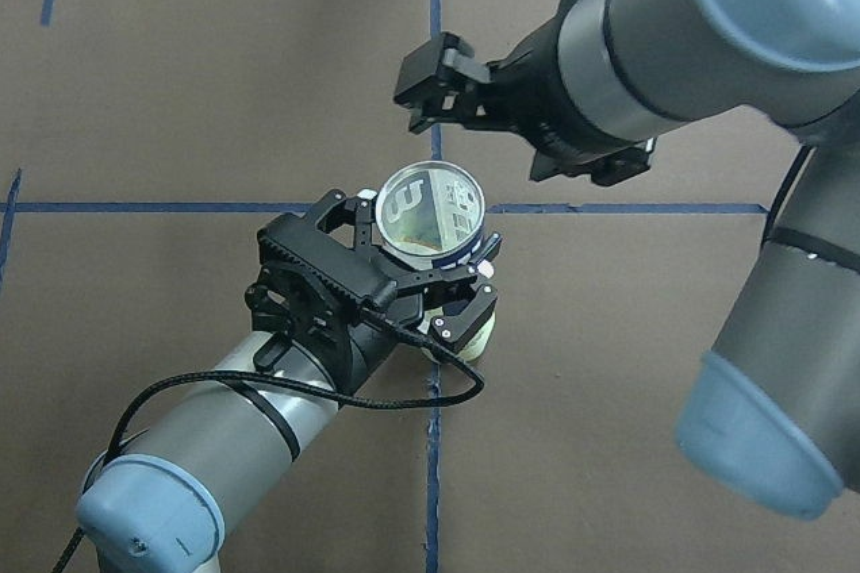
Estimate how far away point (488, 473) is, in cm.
81.0
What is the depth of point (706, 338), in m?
0.855
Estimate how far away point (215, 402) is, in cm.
54.5
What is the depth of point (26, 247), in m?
0.879
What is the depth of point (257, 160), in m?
0.915
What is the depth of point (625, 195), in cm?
90.3
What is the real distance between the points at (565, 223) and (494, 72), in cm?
39.3
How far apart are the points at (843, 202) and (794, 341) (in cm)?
5.9
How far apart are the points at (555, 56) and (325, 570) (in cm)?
49.0
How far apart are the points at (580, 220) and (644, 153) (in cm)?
35.2
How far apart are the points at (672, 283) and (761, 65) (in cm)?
53.2
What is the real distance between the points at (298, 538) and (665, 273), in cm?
40.5
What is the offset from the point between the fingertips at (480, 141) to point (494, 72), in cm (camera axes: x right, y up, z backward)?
0.5, 1.7, 10.5
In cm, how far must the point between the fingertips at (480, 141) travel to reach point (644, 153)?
12.0
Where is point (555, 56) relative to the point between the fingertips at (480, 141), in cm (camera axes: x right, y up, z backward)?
3.2, 1.0, 16.1
